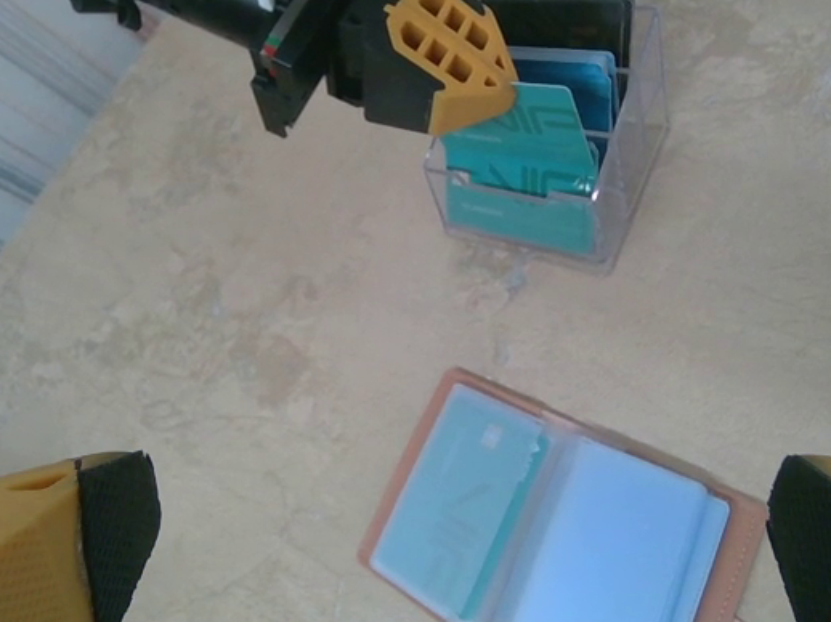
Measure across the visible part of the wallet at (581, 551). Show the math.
Real size ≈ 16.2 cm
Edge pixels: (394, 473), (733, 615)
Size in pixels = √((733 − 394)² + (615 − 473)²) = 368 px
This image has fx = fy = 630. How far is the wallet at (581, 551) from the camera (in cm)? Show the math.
Distance = focal length × real size / size in pixels = 630 × 16.2 / 368 = 27.7 cm
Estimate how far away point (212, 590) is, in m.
0.342
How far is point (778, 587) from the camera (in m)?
0.234
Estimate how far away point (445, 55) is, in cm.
25.6
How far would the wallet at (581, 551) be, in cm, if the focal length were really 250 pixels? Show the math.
Distance = focal length × real size / size in pixels = 250 × 16.2 / 368 = 11.0 cm
